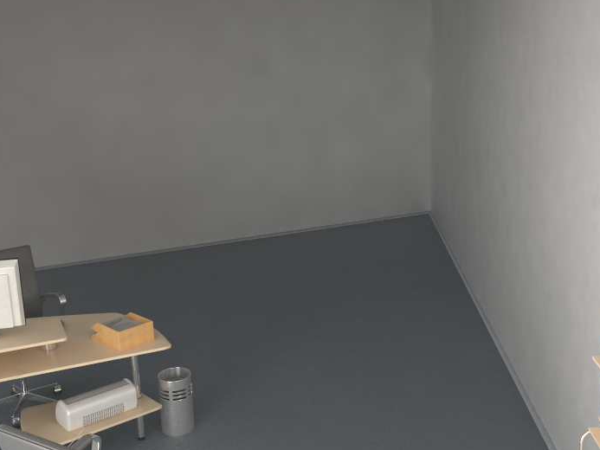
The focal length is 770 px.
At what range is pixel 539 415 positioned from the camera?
481cm

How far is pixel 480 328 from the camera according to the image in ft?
20.8

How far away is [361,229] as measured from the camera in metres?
9.64

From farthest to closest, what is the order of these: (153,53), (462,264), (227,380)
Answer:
1. (153,53)
2. (462,264)
3. (227,380)

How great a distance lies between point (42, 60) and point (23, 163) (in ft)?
3.63

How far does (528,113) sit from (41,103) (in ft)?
17.4

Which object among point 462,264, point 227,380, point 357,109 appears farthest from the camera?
point 357,109

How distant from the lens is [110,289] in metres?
7.67

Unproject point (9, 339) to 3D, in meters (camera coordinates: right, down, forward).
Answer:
(-1.54, 0.61, 4.07)

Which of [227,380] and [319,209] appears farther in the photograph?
[319,209]

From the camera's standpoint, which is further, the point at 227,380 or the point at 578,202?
the point at 227,380

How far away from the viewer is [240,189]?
920 centimetres

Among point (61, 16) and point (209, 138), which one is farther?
point (209, 138)

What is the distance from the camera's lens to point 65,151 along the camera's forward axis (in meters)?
8.28

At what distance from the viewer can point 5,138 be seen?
801cm

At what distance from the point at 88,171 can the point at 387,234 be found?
358cm

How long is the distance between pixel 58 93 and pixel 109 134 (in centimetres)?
69

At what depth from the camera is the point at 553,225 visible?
437 centimetres

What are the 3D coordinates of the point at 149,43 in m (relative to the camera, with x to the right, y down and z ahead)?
(-1.66, -2.00, 8.41)

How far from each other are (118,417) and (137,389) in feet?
0.81

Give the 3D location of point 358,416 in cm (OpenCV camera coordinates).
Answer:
(38, 123, 496)

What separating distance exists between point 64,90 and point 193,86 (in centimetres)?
142

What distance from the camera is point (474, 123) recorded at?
6.82m
